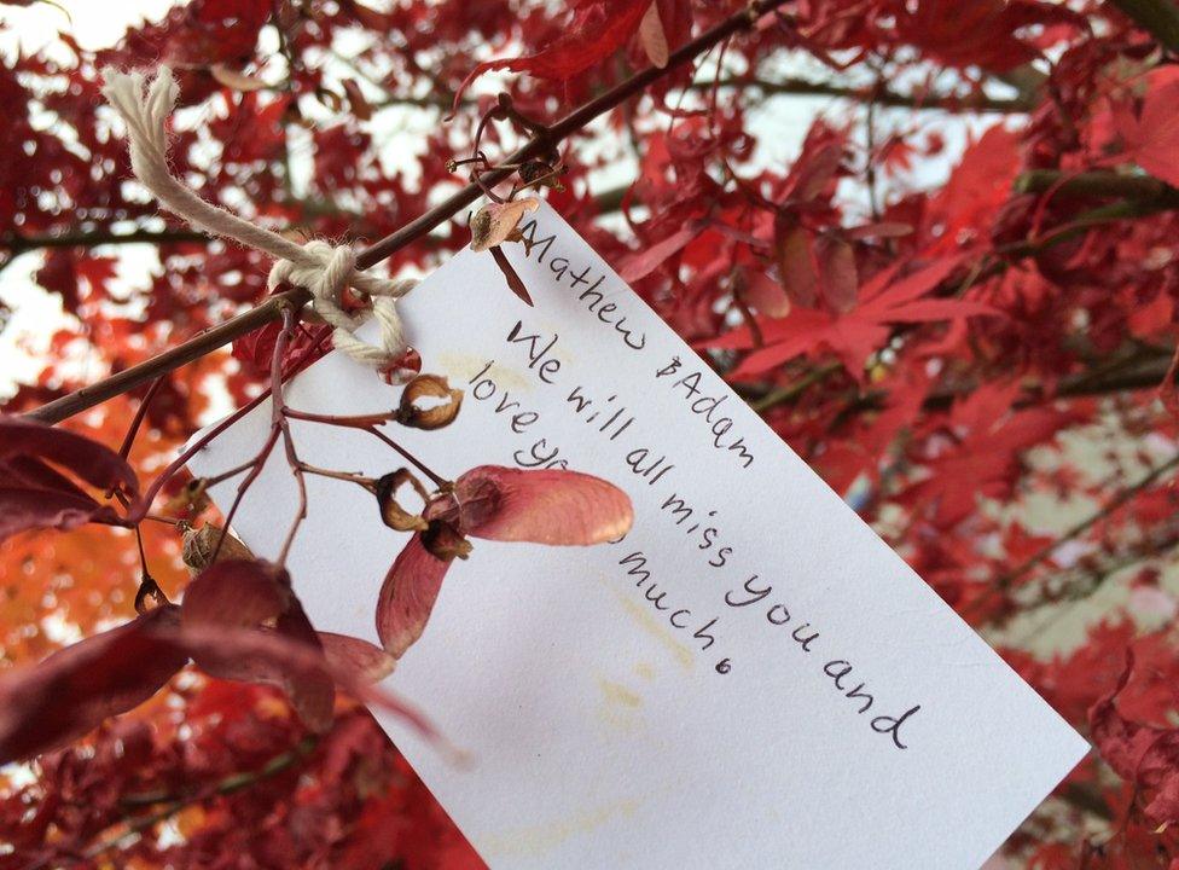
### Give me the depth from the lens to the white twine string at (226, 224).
About 146mm.

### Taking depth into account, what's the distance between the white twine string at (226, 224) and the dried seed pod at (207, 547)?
About 35mm.

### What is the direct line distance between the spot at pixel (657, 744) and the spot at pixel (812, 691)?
About 18mm.

